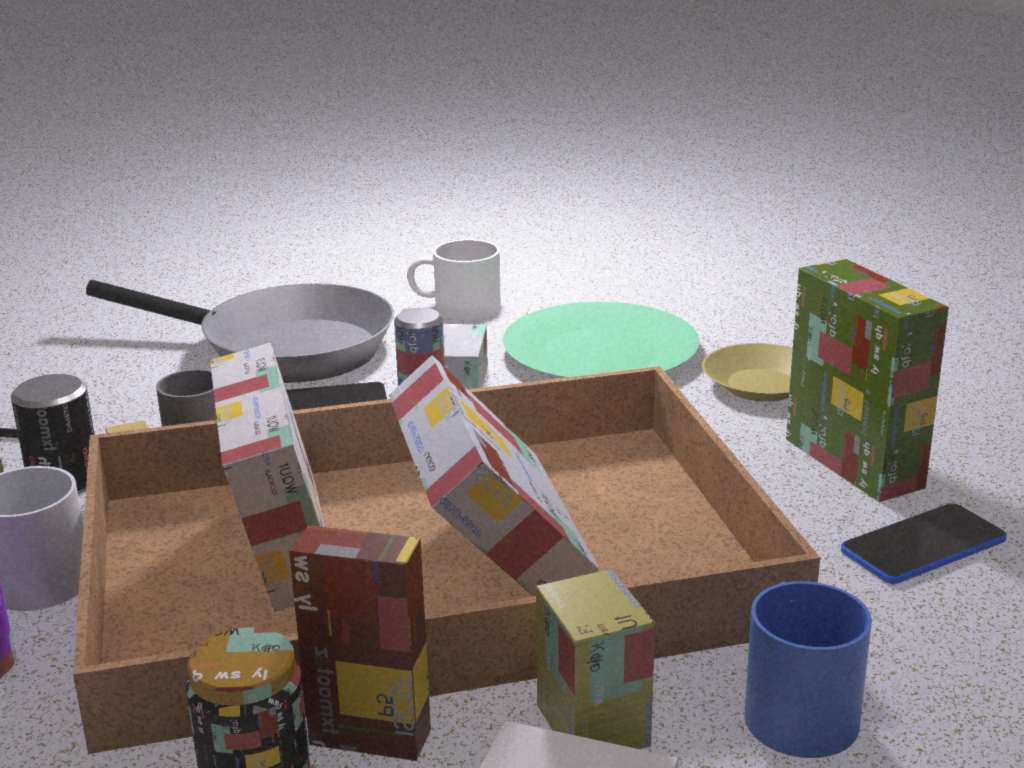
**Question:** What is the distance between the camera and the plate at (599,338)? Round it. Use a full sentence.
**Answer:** The depth of the plate at (599,338) is 6 feet.

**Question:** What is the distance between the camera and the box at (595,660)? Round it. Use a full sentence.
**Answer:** The depth of the box at (595,660) is 3 feet.

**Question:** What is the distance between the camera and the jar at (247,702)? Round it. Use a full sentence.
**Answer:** The depth of the jar at (247,702) is 3 feet.

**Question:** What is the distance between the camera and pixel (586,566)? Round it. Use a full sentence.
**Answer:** The depth of pixel (586,566) is 4 feet.

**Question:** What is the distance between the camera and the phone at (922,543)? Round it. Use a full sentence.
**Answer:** The depth of the phone at (922,543) is 4 feet.

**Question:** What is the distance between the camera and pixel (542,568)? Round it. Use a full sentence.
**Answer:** The depth of pixel (542,568) is 4 feet.

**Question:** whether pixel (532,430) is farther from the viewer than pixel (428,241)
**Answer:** No.

